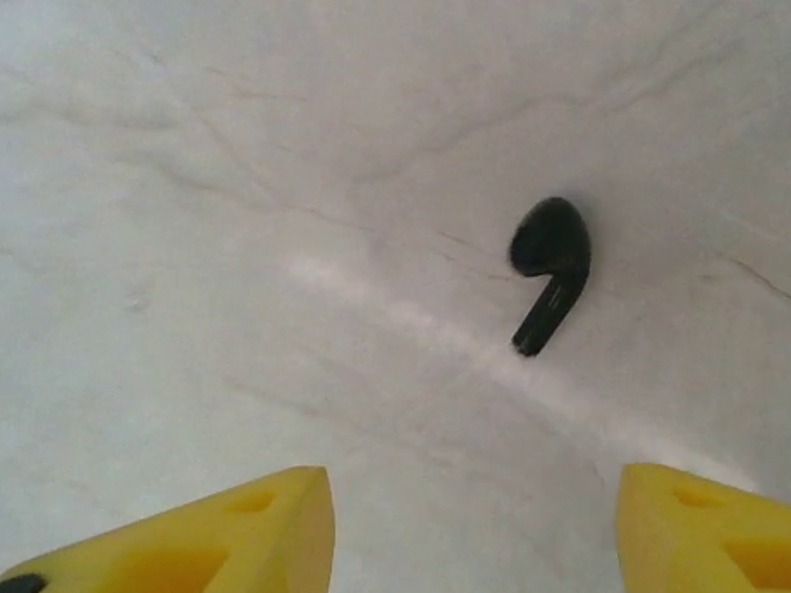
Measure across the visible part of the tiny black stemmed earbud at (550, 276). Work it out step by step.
True size ≈ 2.8 cm
Endpoints: (550, 198), (550, 339)
Size in pixels = 339 - 198 = 141 px
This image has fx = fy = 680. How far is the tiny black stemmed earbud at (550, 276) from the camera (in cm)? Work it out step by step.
Depth = focal length * true size / size in pixels = 680 * 2.8 / 141 = 13.5 cm
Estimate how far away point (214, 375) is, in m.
0.169
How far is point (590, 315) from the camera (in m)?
0.130
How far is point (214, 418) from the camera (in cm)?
17.3
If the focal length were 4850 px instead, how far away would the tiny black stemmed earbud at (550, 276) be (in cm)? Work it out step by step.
Depth = focal length * true size / size in pixels = 4850 * 2.8 / 141 = 96.3 cm
